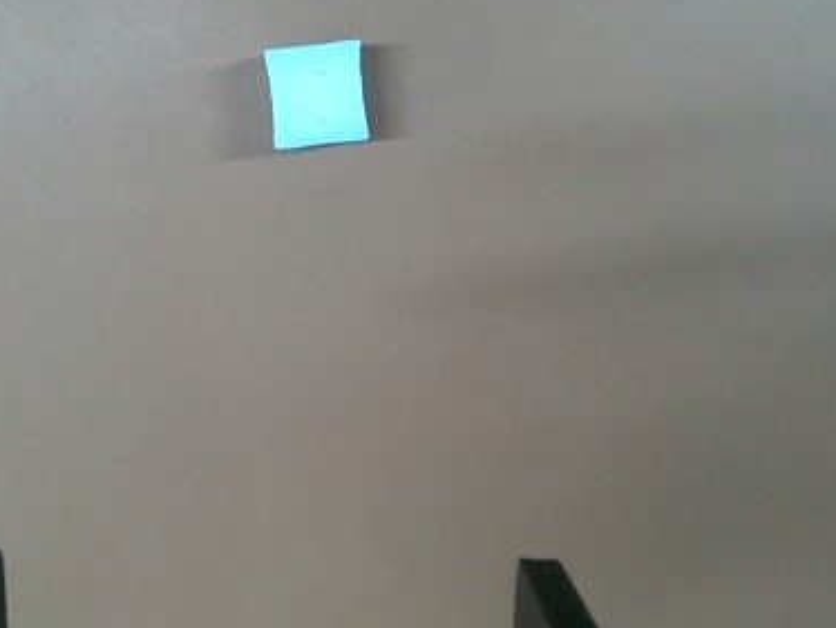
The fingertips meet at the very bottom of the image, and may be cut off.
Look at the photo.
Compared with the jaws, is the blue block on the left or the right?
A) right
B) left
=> A
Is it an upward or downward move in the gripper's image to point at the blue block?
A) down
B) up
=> B
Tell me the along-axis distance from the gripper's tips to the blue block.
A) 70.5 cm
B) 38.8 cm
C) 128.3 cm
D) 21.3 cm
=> B
